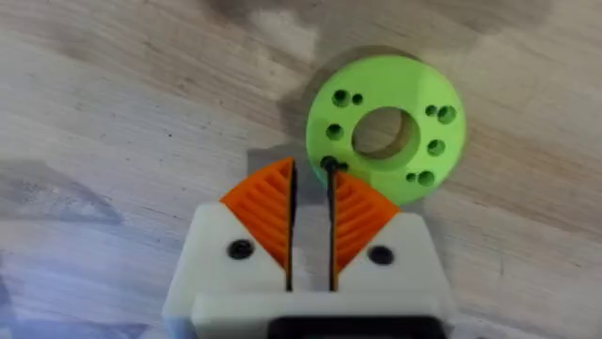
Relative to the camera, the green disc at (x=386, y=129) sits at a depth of 8.3 in.
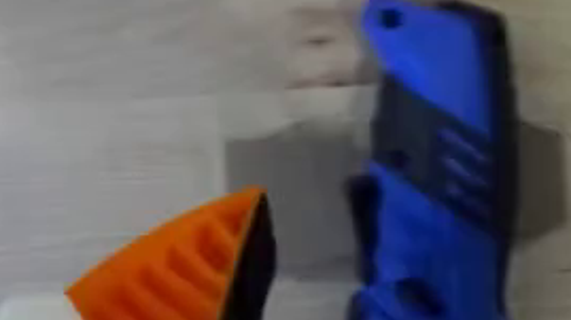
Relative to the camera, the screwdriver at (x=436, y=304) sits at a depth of 9.4 in.
